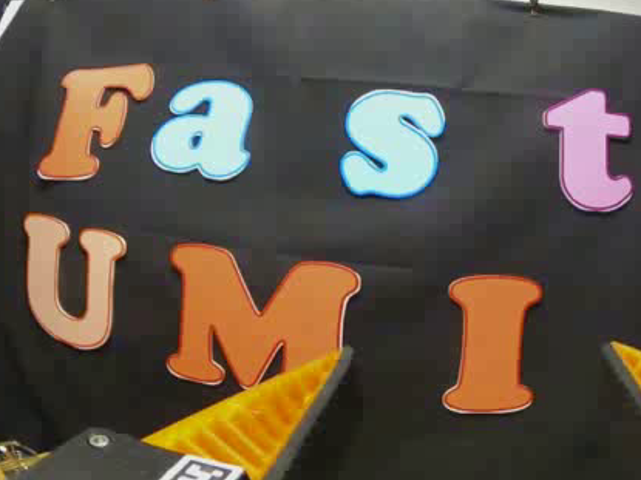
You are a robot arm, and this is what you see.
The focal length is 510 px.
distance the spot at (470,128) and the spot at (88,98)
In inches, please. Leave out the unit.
26
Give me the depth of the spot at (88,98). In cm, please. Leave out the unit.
79
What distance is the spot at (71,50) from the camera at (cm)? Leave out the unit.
82
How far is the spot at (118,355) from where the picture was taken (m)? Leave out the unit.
0.75
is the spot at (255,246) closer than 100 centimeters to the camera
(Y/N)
Y
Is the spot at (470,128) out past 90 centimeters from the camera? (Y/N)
N
